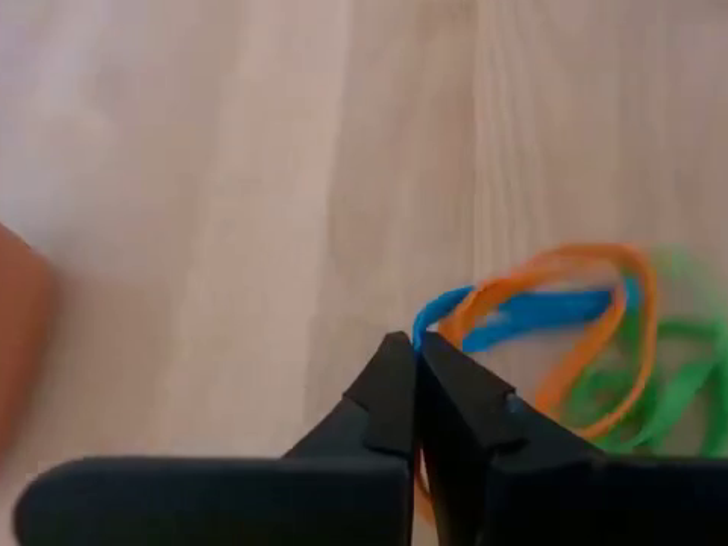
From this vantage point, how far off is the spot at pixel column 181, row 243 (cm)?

The camera sees the spot at pixel column 181, row 243 at a depth of 16.9 centimeters.

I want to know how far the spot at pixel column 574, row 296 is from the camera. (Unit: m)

The z-distance from the camera to the spot at pixel column 574, row 296 is 0.135 meters.

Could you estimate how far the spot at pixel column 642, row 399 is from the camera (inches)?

From the lens, the spot at pixel column 642, row 399 is about 4.8 inches away.

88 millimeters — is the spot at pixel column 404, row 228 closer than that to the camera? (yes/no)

No

